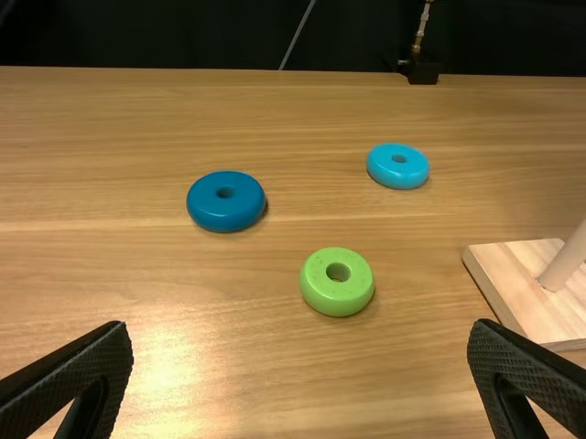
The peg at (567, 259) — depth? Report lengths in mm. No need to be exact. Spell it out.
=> two hundred thirty-one millimetres
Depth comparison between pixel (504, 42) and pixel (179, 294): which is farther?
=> pixel (504, 42)
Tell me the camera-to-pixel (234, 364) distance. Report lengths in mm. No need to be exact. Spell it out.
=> two hundred sixteen millimetres
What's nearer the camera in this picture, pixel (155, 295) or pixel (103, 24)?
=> pixel (155, 295)
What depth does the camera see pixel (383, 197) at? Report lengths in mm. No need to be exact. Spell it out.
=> three hundred forty-six millimetres
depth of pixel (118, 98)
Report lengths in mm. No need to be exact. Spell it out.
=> four hundred seventy-three millimetres
